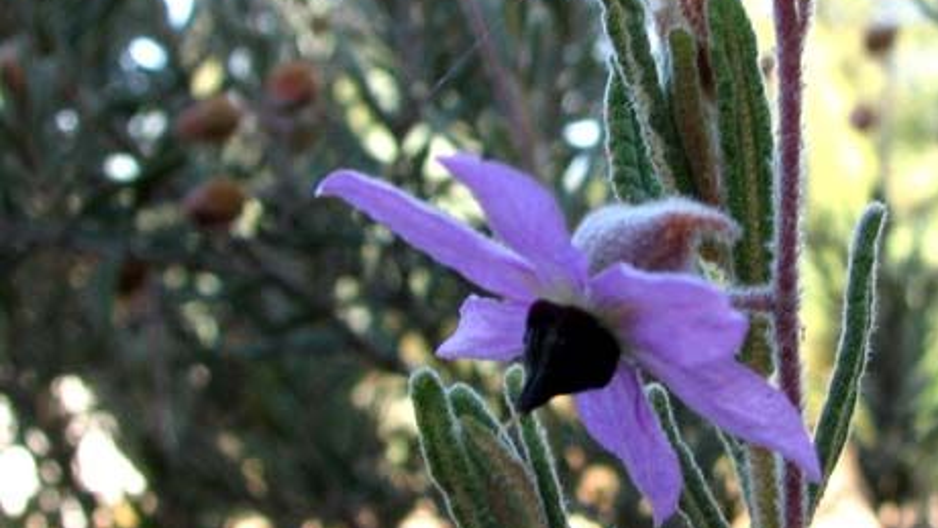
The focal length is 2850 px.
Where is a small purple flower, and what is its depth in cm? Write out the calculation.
Location: (590, 319)
Edge pixels: (333, 172), (818, 473)
Size in the image = sqrt((818 - 333)**2 + (473 - 172)**2) = 571 px
Physical size ~ 2.8 cm
Depth = focal length * physical size / size in the image = 2850 * 2.8 / 571 = 14.0 cm
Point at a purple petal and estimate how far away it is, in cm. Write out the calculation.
Location: (437, 235)
Edge pixels: (327, 176), (539, 292)
Size in the image = sqrt((539 - 327)**2 + (292 - 176)**2) = 242 px
Physical size ~ 1.2 cm
Depth = focal length * physical size / size in the image = 2850 * 1.2 / 242 = 14.1 cm
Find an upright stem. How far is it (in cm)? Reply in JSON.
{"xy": [786, 337], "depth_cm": 13.8}
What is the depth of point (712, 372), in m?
0.135
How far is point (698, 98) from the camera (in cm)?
14.6
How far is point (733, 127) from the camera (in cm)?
14.5
